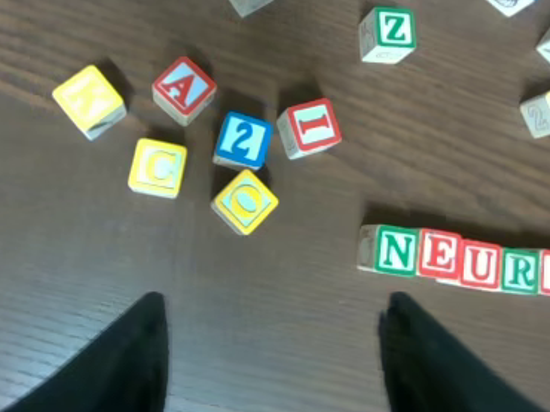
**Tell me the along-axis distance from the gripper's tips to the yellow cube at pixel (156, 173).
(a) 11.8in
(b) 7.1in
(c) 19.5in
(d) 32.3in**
b

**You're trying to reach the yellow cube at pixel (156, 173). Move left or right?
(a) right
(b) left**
b

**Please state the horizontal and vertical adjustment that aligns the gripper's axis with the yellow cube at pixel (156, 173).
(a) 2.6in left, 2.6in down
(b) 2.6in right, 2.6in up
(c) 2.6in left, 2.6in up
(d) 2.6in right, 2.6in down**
a

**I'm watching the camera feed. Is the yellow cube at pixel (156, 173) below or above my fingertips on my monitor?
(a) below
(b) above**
b

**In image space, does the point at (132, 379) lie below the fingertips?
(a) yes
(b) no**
a

